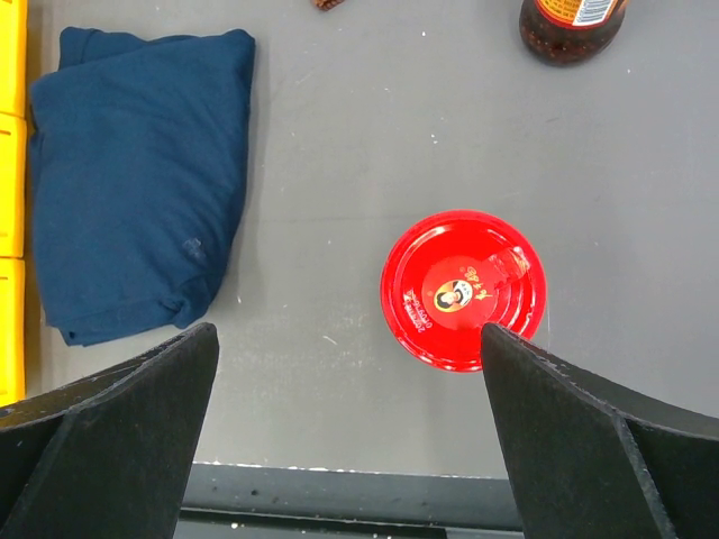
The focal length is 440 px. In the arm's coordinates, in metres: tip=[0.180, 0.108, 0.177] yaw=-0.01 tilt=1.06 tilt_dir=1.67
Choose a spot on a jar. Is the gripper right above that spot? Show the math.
Jar: at (565, 33)
Spot straight below the gripper: (399, 342)
Gap right in the picture ~ 0.115 m
Gap up in the picture ~ 0.195 m
Picture right, in the arm's axes = (cos(yaw), sin(yaw)) = (cos(-0.01), sin(-0.01)) = (1.000, -0.010)
Picture up, in the arm's axes = (-sin(yaw), cos(yaw)) = (0.010, 1.000)
Move = gap right * picture right + gap up * picture up = 0.115 * (1.000, -0.010) + 0.195 * (0.010, 1.000) = (0.117, 0.194) m
Target = tip + move = (0.180, 0.108) + (0.117, 0.194) = (0.297, 0.302) m
Distance to move = sqrt(0.117**2 + 0.194**2) = 0.227 m
Lined up (within 0.02 m)? 0.227 >= 0.02, so no
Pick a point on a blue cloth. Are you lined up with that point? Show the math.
Blue cloth: at (138, 145)
Spot straight below the gripper: (399, 342)
Gap right in the picture ~ -0.187 m
Gap up in the picture ~ 0.144 m
Picture right, in the arm's axes = (cos(yaw), sin(yaw)) = (cos(-0.01), sin(-0.01)) = (1.000, -0.010)
Picture up, in the arm's axes = (-sin(yaw), cos(yaw)) = (0.010, 1.000)
Move = gap right * picture right + gap up * picture up = -0.187 * (1.000, -0.010) + 0.144 * (0.010, 1.000) = (-0.186, 0.146) m
Target = tip + move = (0.180, 0.108) + (-0.186, 0.146) = (-0.006, 0.254) m
Distance to move = sqrt((-0.186)**2 + 0.146**2) = 0.236 m
Lined up (within 0.02 m)? 0.236 >= 0.02, so no
